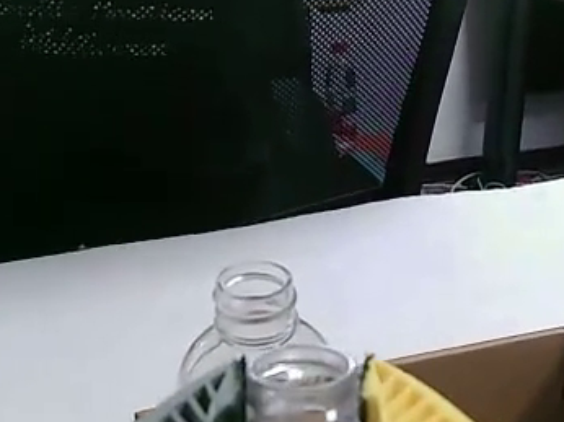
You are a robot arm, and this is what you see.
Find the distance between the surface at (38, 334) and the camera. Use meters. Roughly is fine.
0.33 m.
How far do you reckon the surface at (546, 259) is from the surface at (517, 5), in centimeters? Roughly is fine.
156 cm.
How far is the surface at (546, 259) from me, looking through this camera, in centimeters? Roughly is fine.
37 cm.
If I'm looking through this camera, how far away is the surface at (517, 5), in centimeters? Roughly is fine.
177 cm.
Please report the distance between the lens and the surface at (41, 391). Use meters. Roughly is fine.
0.31 m.
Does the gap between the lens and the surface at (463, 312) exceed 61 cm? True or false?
False.
